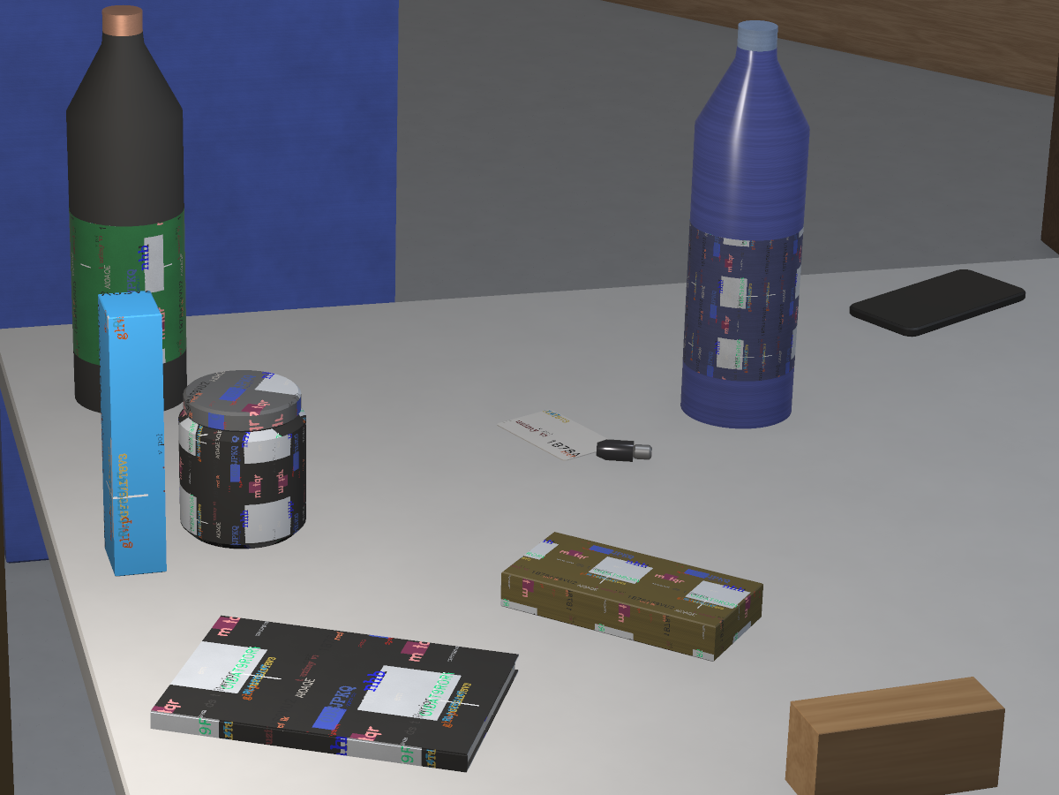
viewer distance to the box at <132, 432> (meters) = 2.06
more distant: the block at <897, 741> or the plug at <622, 450> = plug
the block at <897, 741> ↔ the box at <132, 432> distance (meters) = 0.57
estimated depth of the book at <338, 692> (meters) = 1.93
the spot at pixel <705, 294> or the spot at pixel <223, 751> in front = spot at pixel <223, 751>
the book at <338, 692> distance from the spot at pixel <174, 142> (meters) = 0.56
depth margin the spot at pixel <698, 98> over the spot at pixel <174, 142> (meters) = 3.53
